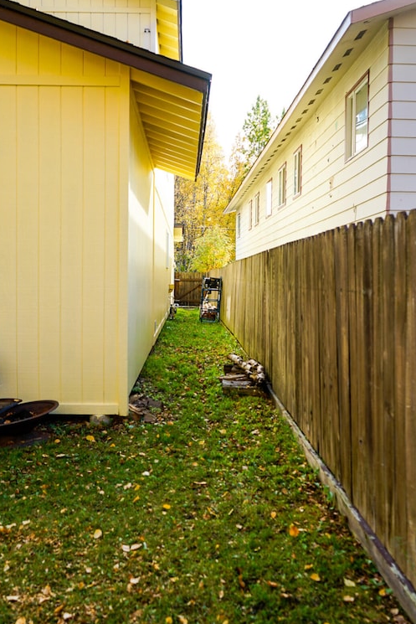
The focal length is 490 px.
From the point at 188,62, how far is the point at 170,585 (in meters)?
21.2

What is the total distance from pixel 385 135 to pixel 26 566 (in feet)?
18.5

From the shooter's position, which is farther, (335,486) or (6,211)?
(6,211)

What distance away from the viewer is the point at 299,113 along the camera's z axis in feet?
29.4

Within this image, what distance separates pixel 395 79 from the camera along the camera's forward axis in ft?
18.7

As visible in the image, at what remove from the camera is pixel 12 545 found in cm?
312

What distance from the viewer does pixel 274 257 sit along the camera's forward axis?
6.45 m

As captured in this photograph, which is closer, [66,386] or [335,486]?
[335,486]

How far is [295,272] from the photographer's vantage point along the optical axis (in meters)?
5.13

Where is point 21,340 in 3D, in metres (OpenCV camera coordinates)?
(-2.10, 0.32, 5.43)

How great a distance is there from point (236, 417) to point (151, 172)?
520 centimetres

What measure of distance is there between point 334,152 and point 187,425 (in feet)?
16.1

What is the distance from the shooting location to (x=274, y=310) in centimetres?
645

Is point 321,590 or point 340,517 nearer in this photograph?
point 321,590

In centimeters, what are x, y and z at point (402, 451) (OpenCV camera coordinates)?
(97, 70, 245)

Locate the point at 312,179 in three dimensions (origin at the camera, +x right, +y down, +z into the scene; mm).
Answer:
(1915, -2423, 8878)

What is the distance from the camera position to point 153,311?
10.4 m

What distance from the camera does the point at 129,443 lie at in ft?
16.2

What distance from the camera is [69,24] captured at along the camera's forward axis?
15.9ft

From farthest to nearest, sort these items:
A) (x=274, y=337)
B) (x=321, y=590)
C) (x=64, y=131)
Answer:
(x=274, y=337) > (x=64, y=131) > (x=321, y=590)

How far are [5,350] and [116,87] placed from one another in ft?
10.4

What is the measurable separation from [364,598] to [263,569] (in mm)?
574

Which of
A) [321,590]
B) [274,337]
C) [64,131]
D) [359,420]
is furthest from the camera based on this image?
[274,337]
